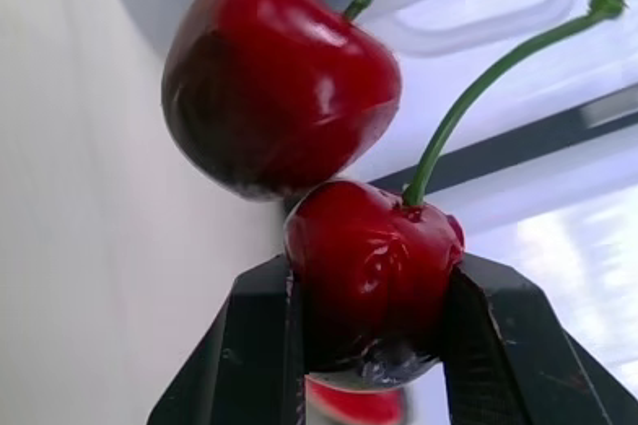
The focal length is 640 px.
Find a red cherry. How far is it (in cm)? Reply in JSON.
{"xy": [279, 92], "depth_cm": 8.1}
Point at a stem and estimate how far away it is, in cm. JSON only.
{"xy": [415, 194], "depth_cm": 10.0}
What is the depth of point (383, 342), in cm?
8.7
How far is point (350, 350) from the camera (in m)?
0.087
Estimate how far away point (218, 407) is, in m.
0.063
